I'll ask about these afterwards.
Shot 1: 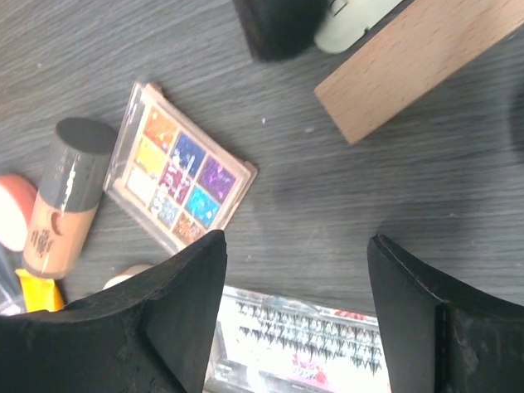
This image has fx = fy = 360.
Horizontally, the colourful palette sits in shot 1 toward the left.
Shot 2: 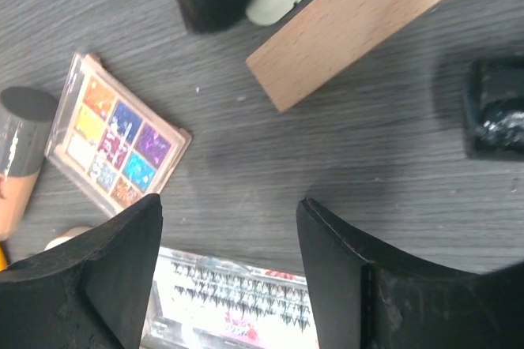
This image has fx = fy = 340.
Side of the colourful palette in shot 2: left.
